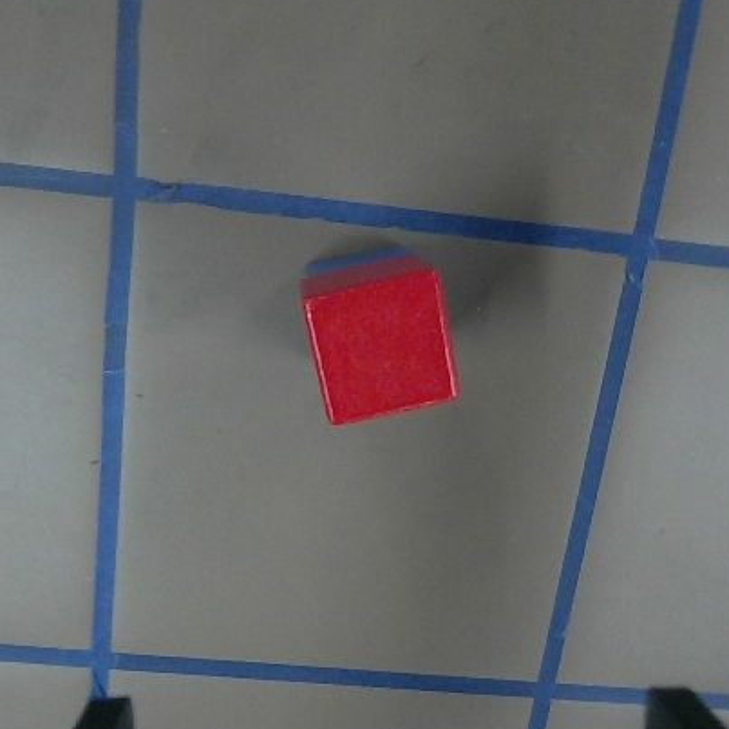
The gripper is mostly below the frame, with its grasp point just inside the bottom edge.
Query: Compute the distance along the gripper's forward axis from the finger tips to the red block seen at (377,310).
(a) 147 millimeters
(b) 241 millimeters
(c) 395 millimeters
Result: a
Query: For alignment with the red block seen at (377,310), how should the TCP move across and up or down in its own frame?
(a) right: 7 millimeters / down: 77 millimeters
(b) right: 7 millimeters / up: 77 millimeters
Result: b
